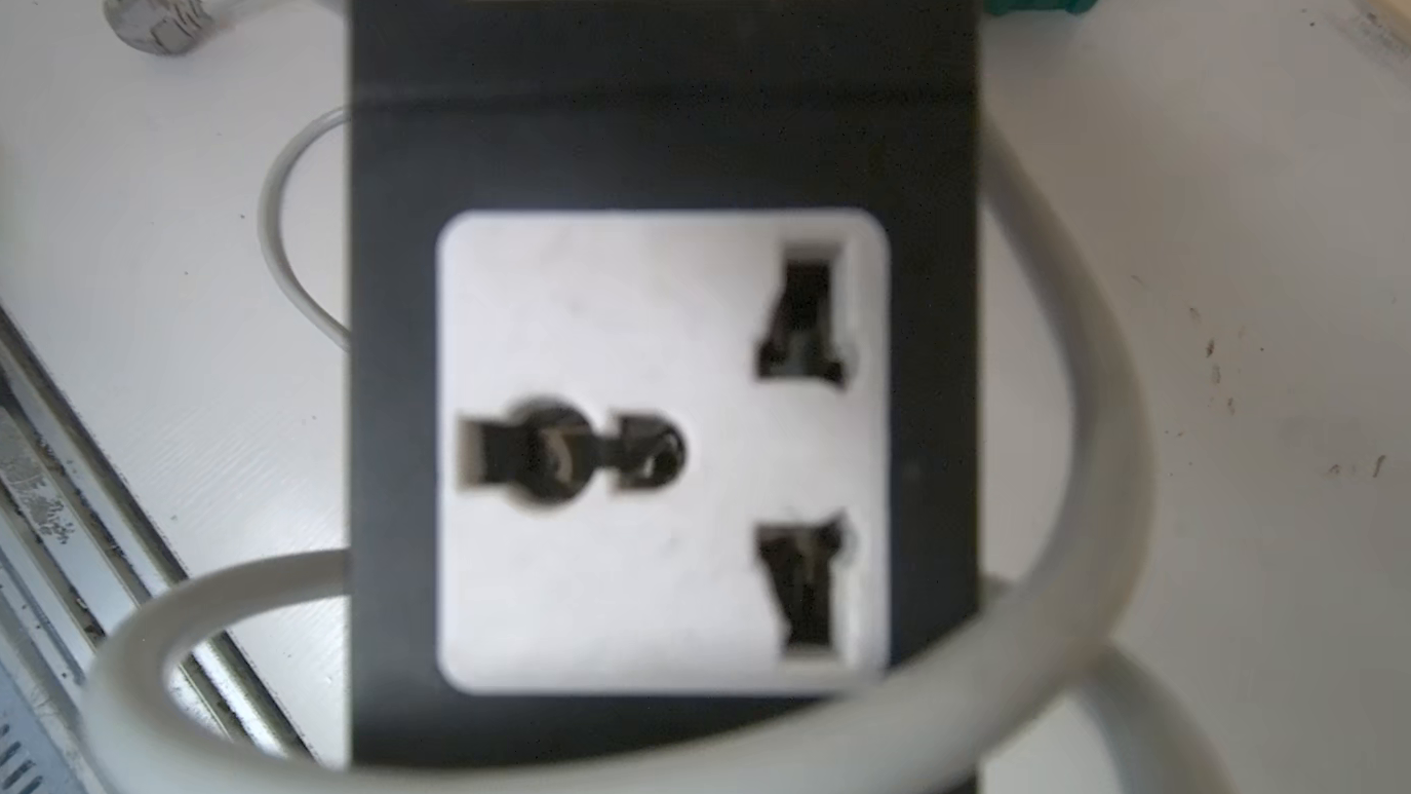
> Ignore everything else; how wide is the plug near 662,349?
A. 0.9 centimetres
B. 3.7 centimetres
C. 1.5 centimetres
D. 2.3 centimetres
B
